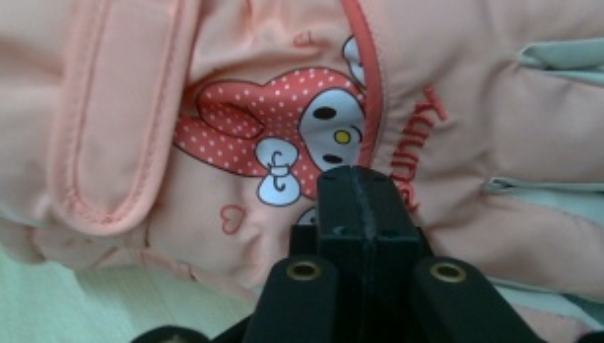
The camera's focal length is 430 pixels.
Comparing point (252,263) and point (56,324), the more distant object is point (56,324).
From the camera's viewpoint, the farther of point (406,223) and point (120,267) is point (120,267).
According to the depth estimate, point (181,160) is 9.7 cm from the camera.
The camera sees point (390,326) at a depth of 8.0 cm.
